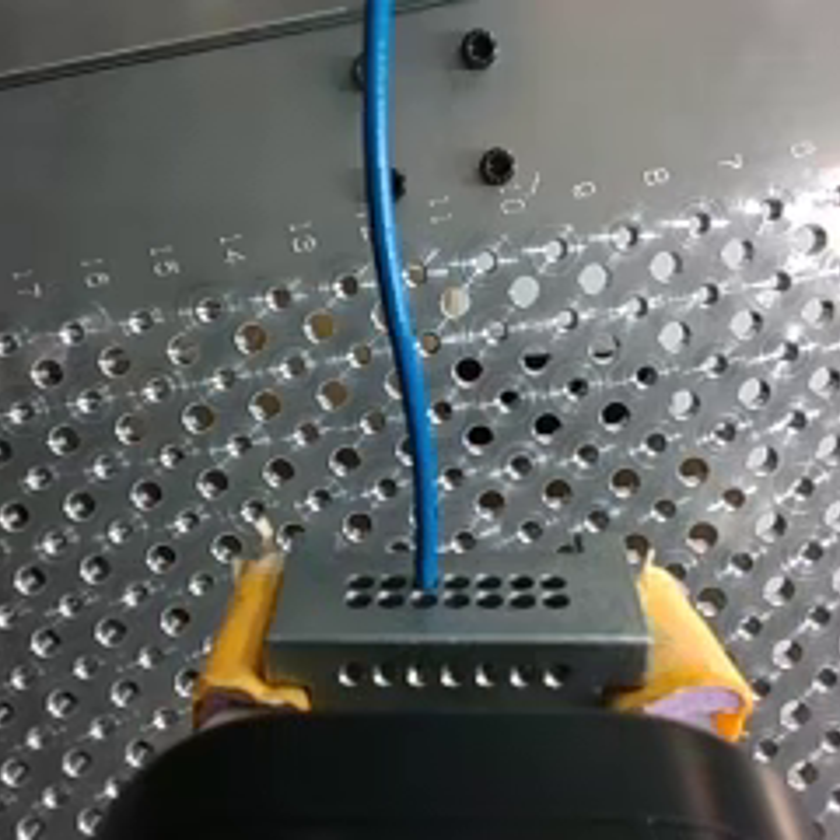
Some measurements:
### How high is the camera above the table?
30 cm

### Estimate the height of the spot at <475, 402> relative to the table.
0 cm

